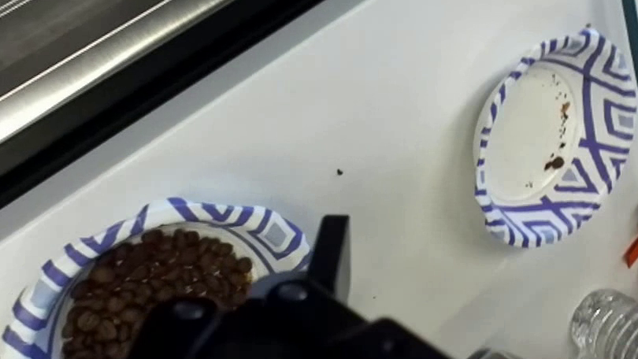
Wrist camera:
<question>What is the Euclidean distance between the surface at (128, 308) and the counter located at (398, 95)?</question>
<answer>183 mm</answer>
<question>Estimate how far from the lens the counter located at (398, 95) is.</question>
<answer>338 mm</answer>
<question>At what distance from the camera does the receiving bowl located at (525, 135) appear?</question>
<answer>387 mm</answer>
